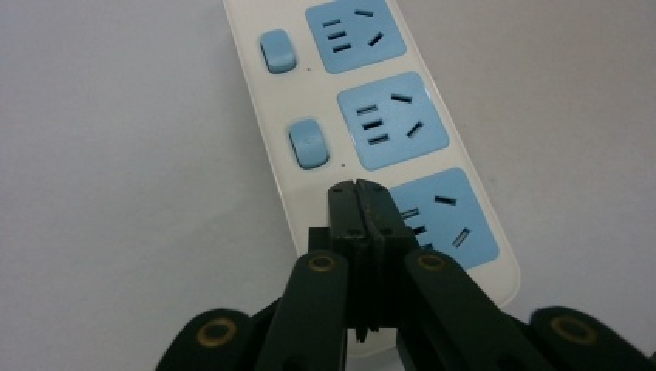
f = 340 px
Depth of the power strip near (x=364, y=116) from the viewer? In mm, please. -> 127 millimetres.
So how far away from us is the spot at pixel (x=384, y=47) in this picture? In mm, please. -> 136 millimetres.
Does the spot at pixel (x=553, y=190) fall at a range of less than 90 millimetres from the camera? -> No.
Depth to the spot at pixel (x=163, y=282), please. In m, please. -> 0.139 metres.
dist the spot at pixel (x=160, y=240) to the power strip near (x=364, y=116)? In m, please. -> 0.101 metres.
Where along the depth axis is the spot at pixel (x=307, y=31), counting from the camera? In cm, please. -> 13.8 centimetres.
